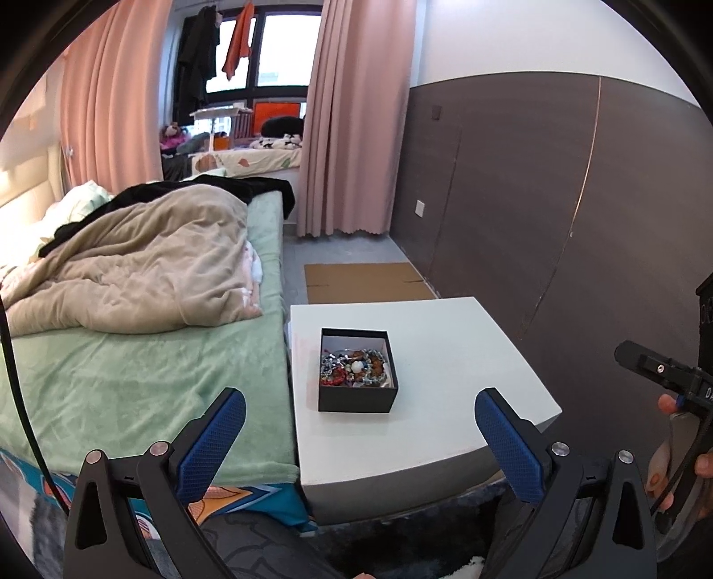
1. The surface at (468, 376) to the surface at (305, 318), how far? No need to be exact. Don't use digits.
thirteen inches
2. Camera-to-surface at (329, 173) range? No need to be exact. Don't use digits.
sixty-four inches
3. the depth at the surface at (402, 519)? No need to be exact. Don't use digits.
twenty-two inches
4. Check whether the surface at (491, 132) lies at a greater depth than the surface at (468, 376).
yes
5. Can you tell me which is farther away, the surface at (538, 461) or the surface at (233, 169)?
the surface at (233, 169)
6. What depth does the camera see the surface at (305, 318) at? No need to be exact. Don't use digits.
twenty-one inches
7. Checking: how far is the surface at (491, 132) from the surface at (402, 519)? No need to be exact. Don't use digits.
fifty-six inches
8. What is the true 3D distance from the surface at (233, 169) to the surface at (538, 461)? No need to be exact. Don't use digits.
seventy-nine inches
